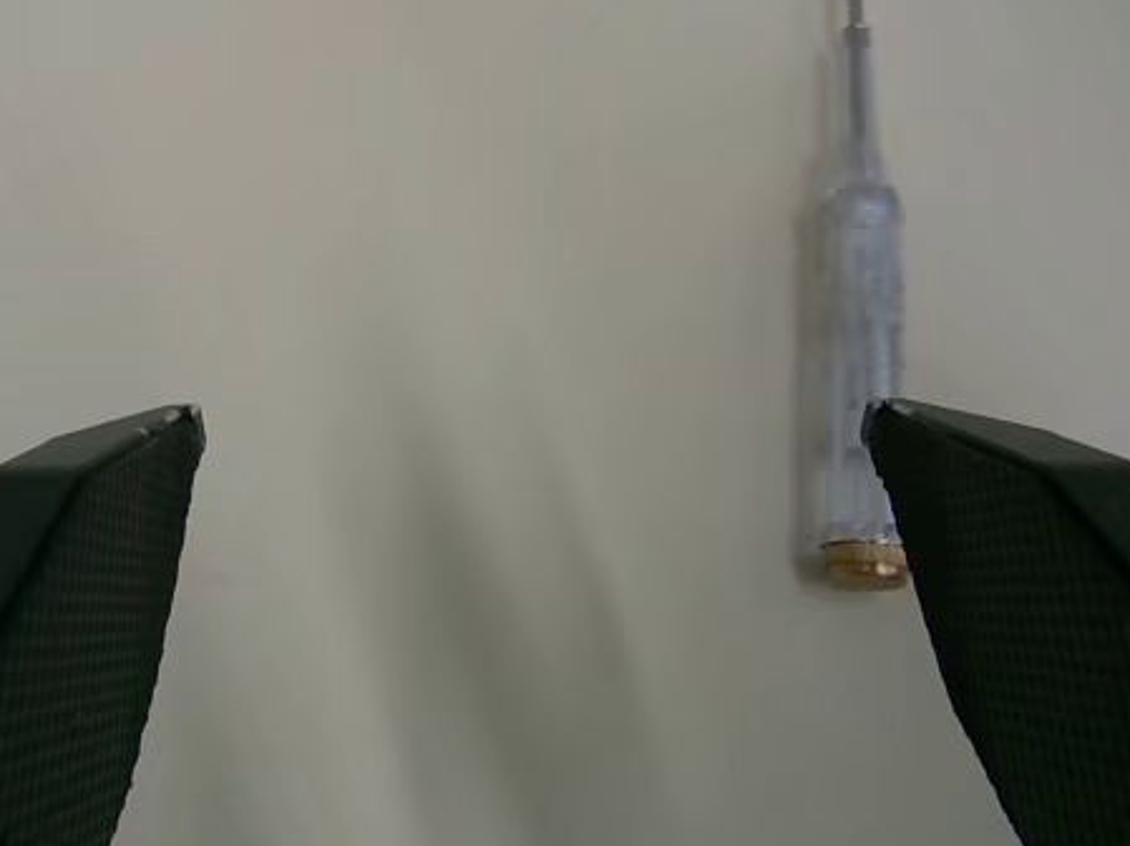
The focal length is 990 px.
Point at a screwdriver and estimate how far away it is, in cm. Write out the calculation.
Pixel: (861, 550)
Edges: (826, 268), (899, 267)
Size in pixels = sqrt((899 - 826)**2 + (268 - 267)**2) = 73 px
Real size ~ 1.2 cm
Depth = focal length * real size / size in pixels = 990 * 1.2 / 73 = 16.3 cm
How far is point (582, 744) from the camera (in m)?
0.151
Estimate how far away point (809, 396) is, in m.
0.168
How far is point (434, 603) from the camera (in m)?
0.162
